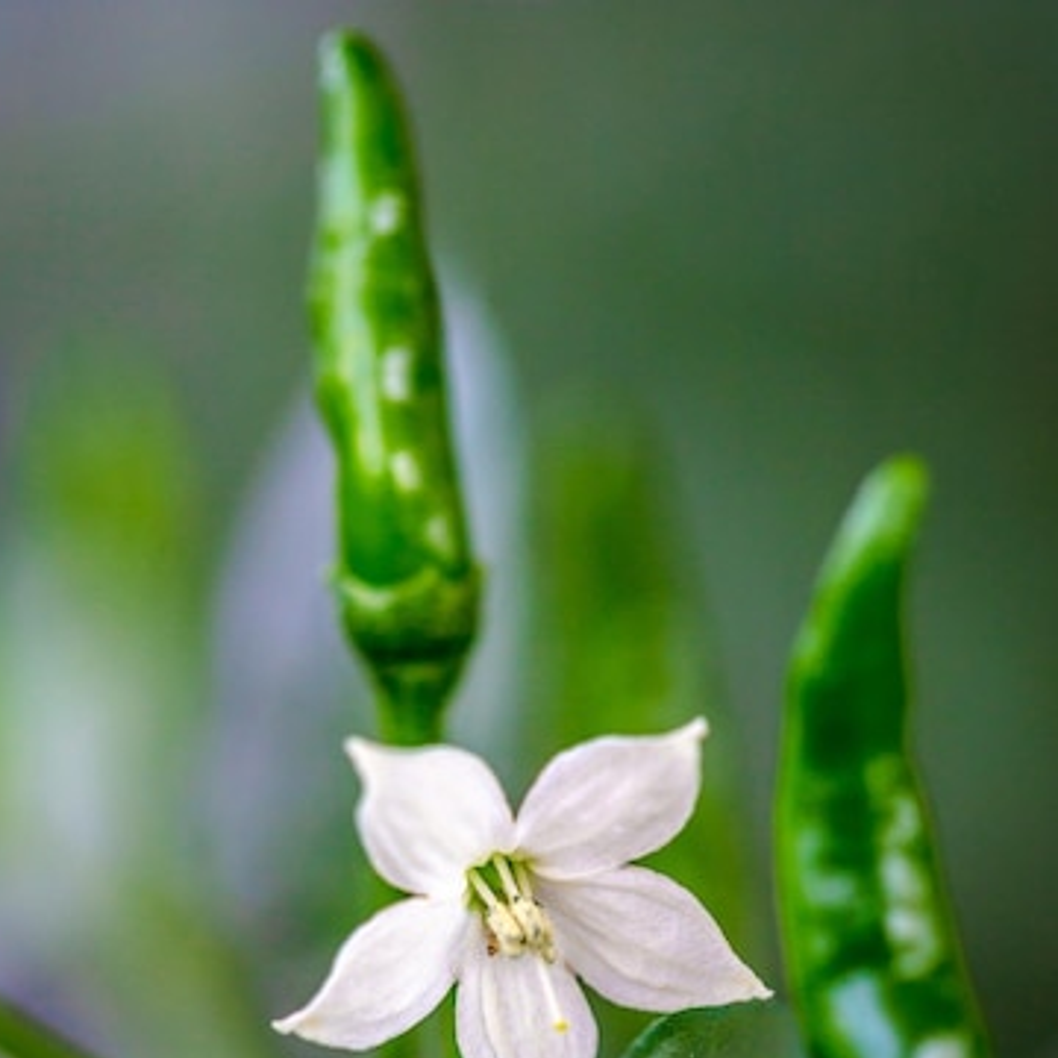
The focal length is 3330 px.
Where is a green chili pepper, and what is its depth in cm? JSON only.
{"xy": [894, 1015], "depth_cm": 17.1}
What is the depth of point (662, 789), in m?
0.166
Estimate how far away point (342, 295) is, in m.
0.185
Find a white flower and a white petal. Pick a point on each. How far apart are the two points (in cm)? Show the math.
White flower: pixel (527, 915), depth: about 17.3 cm
White petal: pixel (527, 1041), depth: about 17.0 cm
Offset in the image plane: about 0.6 cm
Depth offset = 17.3 - 17.0 = 0.3 cm
Total distance = sqrt(offset in the image plane^2 + depth offset^2) = sqrt(0.6^2 + 0.3^2) = 0.7 cm
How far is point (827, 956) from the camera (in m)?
0.174
